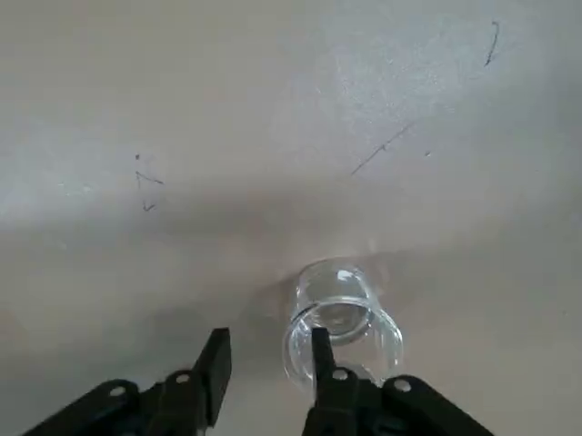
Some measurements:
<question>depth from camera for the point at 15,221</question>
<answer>That's 19.8 centimetres.</answer>
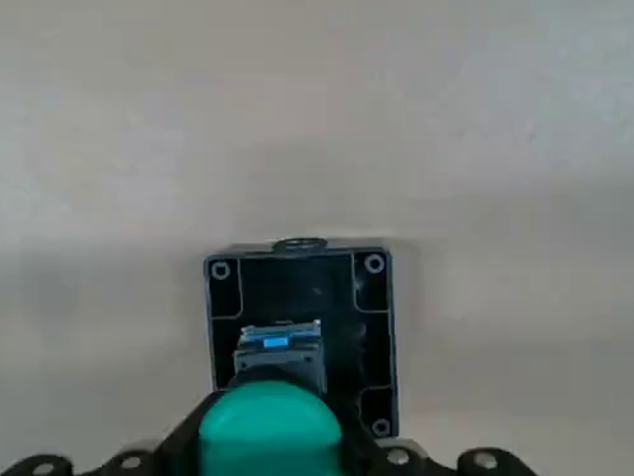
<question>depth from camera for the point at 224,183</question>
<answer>That's 21.5 centimetres.</answer>
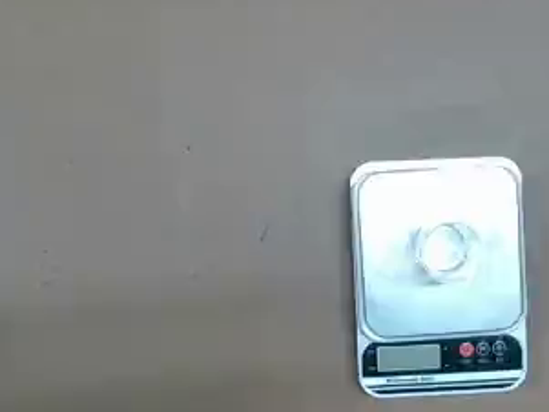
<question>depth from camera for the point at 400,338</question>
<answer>That's 59.3 centimetres.</answer>
